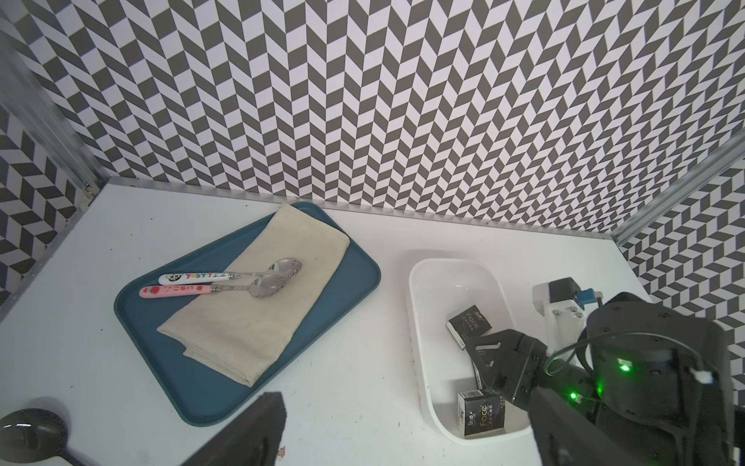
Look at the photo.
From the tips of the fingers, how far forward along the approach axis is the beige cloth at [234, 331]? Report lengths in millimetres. 206 mm
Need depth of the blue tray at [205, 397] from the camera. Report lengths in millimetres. 320 mm
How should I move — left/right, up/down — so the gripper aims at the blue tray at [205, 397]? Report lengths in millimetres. Left 222 mm, down 217 mm
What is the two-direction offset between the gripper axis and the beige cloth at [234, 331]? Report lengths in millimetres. Left 209 mm, down 177 mm
